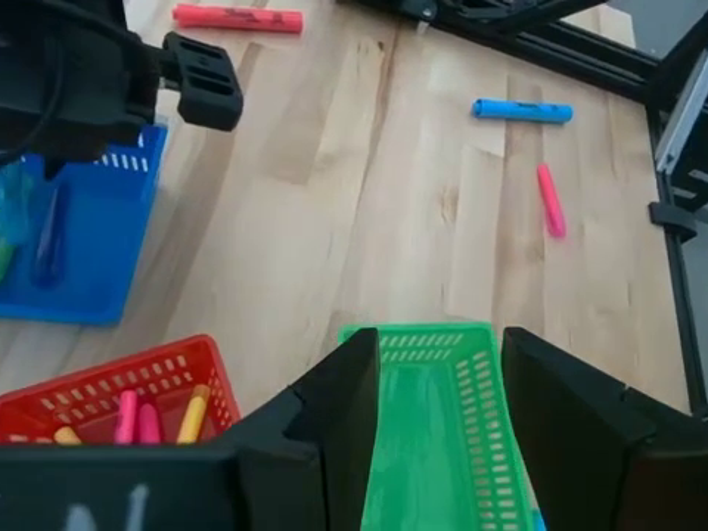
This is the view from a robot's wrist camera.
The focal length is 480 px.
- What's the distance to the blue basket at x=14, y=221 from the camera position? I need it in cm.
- about 34.4 centimetres
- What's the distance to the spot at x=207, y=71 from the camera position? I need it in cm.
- about 25.6 centimetres
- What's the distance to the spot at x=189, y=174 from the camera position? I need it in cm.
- about 40.6 centimetres
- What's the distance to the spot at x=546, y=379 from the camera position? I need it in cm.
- about 7.8 centimetres
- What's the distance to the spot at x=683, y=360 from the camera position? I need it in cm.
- about 42.6 centimetres
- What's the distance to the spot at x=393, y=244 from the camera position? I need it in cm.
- about 41.6 centimetres
